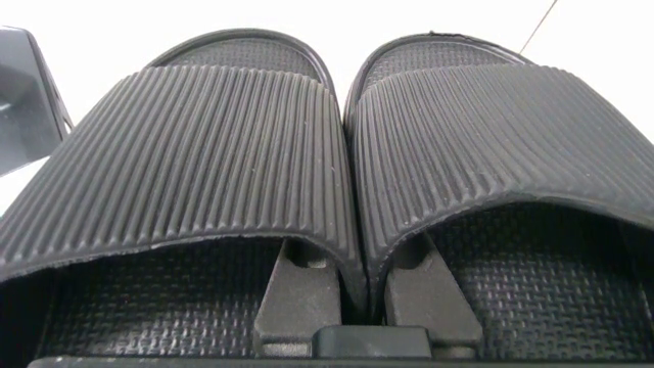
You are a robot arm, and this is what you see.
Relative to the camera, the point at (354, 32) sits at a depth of 40 cm.
